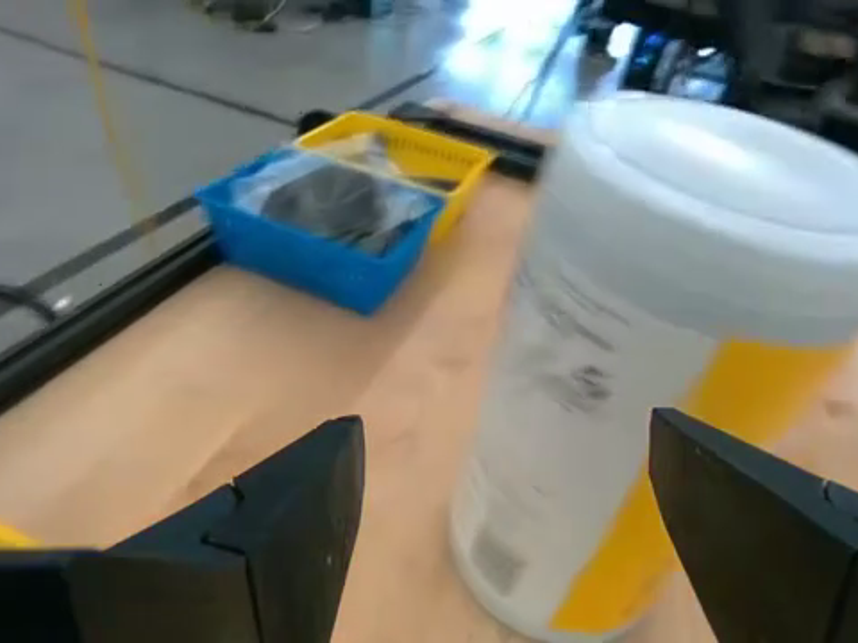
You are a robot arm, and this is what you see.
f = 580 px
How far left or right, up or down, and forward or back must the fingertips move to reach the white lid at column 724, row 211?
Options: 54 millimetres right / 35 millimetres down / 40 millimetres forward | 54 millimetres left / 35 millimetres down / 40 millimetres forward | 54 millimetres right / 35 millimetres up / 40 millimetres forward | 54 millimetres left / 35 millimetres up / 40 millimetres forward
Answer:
54 millimetres right / 35 millimetres up / 40 millimetres forward
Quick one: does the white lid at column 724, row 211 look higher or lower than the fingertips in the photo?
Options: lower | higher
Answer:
higher
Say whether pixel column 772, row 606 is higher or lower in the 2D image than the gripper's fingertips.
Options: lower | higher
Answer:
lower
